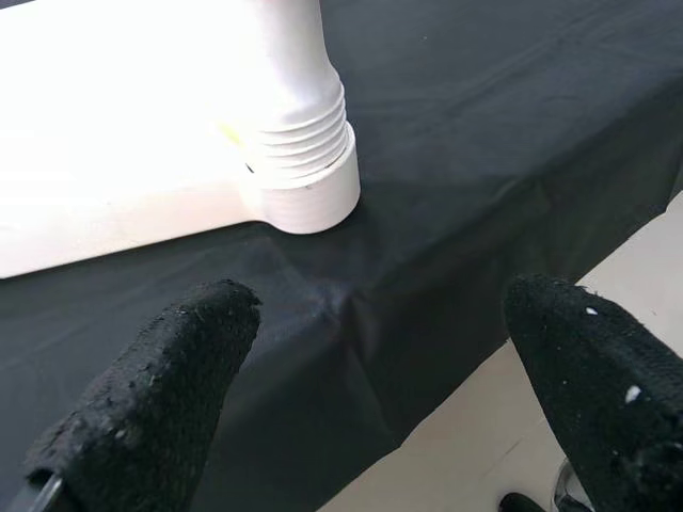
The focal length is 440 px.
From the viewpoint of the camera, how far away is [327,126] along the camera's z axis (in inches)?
8.16

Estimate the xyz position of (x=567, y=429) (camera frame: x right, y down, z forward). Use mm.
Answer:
(40, 32, 78)

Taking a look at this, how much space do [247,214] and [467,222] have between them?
0.134 m

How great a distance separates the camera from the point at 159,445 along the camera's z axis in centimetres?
6.3

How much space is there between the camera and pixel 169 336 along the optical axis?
0.073 metres

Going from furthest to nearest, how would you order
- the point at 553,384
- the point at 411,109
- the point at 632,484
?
1. the point at 411,109
2. the point at 553,384
3. the point at 632,484

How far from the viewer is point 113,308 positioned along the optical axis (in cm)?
25.4

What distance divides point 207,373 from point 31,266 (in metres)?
0.268

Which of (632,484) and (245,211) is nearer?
(632,484)

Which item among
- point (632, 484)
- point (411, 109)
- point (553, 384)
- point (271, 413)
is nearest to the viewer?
point (632, 484)

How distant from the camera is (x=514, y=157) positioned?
269 mm

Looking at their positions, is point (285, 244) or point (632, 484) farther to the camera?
point (285, 244)

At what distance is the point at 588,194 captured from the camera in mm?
289

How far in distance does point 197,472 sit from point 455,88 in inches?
12.37

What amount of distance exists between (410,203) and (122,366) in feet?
0.700

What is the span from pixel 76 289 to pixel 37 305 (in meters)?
0.024

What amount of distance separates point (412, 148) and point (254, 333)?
0.694 feet

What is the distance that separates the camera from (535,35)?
341mm

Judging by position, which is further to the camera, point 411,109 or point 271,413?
point 411,109

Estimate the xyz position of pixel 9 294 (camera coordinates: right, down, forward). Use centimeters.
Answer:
(-21.6, 2.5, 27.5)

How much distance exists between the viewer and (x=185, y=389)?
0.231 ft

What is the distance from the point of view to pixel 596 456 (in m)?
0.070

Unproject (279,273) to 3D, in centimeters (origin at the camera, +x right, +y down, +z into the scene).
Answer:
(-3.8, 1.0, 24.8)
